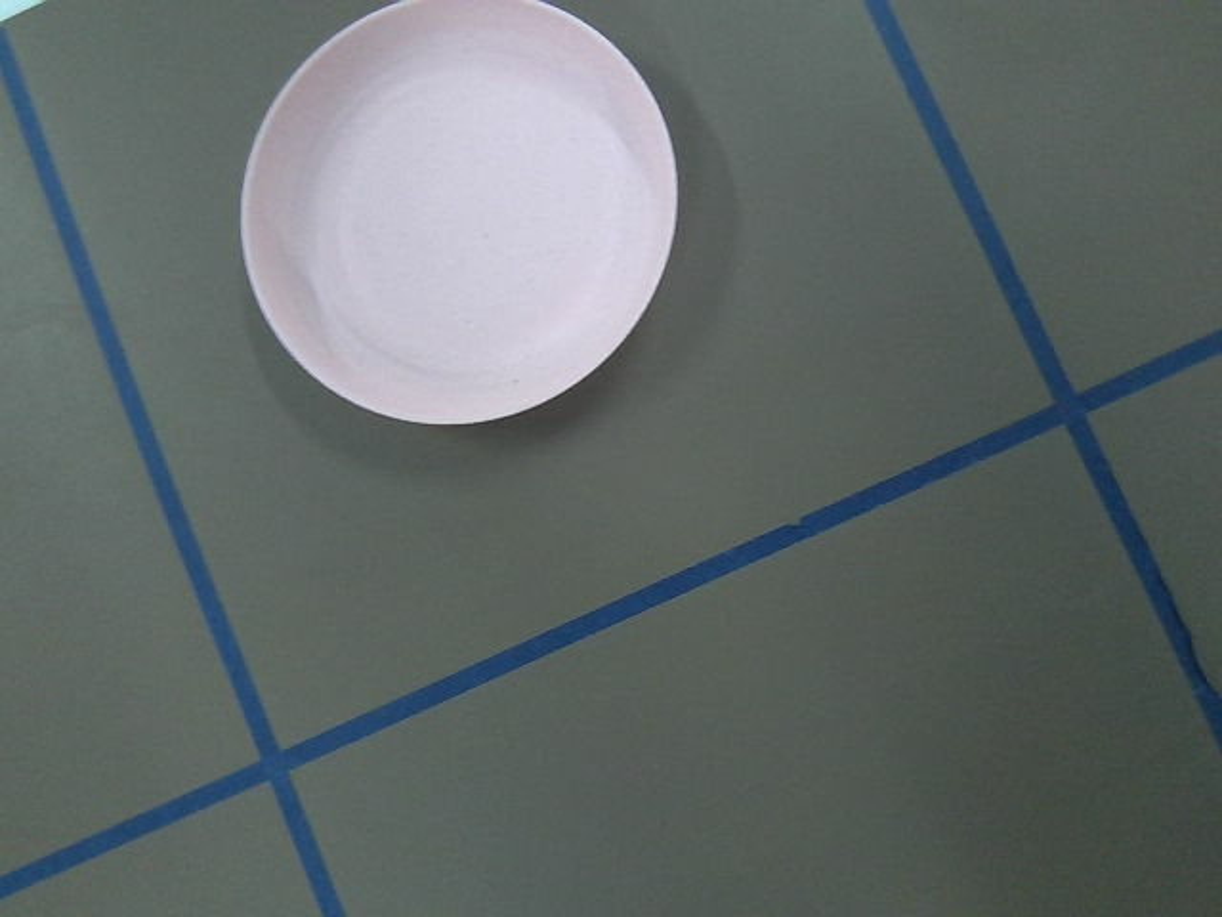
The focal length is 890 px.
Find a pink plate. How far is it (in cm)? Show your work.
Pixel: (461, 195)
Edge pixels: (243, 212), (674, 212)
Apparent size = 674 − 243 = 431 px
Real size ≈ 20.1 cm
Depth = focal length × real size / apparent size = 890 × 20.1 / 431 = 41.5 cm
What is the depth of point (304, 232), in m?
0.421
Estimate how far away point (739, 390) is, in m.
0.415
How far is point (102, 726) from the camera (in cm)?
42.7
